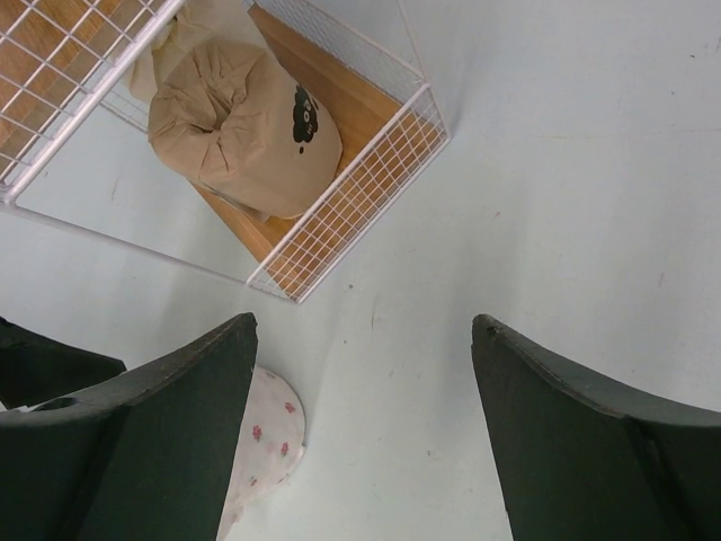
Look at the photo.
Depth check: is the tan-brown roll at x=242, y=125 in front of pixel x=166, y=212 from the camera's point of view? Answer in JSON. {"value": true}
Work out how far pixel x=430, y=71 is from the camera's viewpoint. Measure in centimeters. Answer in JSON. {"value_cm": 38.4}
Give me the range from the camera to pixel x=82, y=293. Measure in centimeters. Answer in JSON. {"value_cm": 47.8}
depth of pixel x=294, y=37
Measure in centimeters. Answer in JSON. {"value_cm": 43.1}
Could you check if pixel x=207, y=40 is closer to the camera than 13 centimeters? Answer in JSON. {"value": false}
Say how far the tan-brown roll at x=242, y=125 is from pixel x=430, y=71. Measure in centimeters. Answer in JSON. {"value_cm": 18.6}
